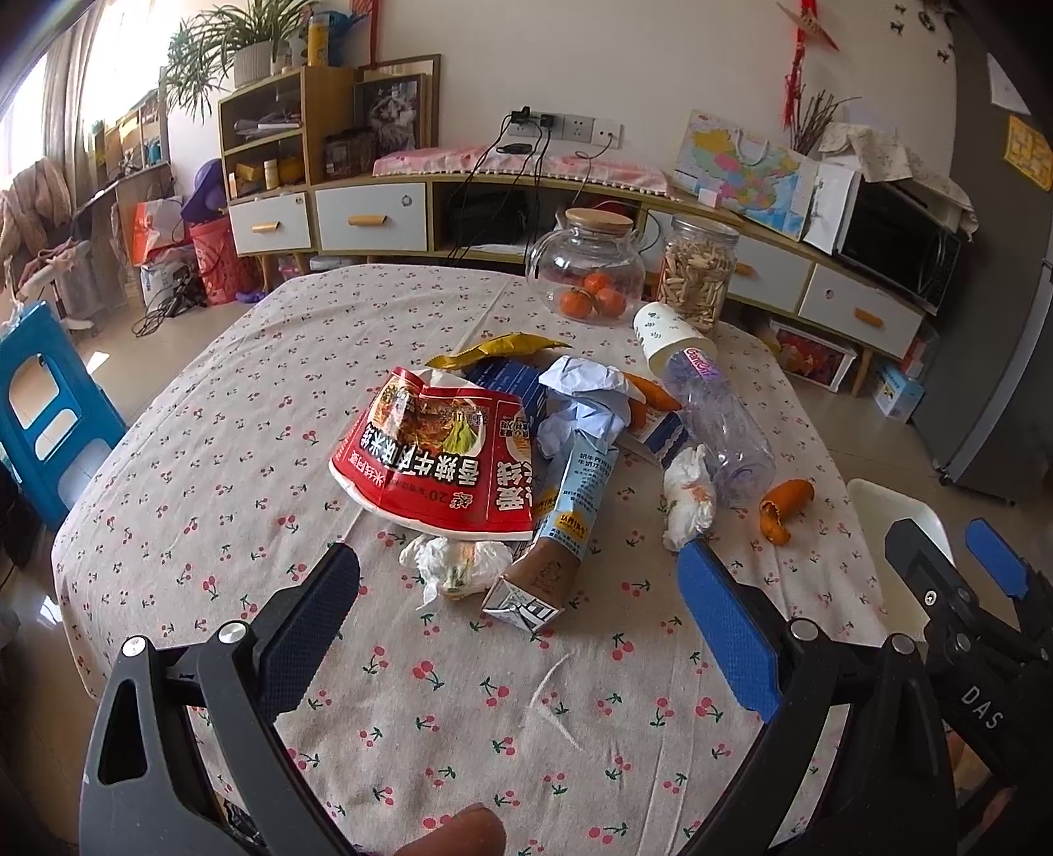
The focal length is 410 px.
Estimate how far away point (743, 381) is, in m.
0.41
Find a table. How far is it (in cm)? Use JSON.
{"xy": [218, 461], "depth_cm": 28.0}
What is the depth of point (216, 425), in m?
0.31
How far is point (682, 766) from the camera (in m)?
0.15
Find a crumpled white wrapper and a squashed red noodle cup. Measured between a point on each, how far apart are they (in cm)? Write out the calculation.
Crumpled white wrapper: pixel (455, 560), depth ≈ 21.1 cm
Squashed red noodle cup: pixel (435, 461), depth ≈ 22.6 cm
Gap across the image ≈ 5.5 cm
Depth gap = 22.6 − 21.1 = 1.5 cm
Distance = √(gap across the image² + depth gap²) = √(5.5² + 1.5²) = 5.7 cm
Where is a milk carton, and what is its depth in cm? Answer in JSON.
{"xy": [566, 521], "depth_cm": 20.1}
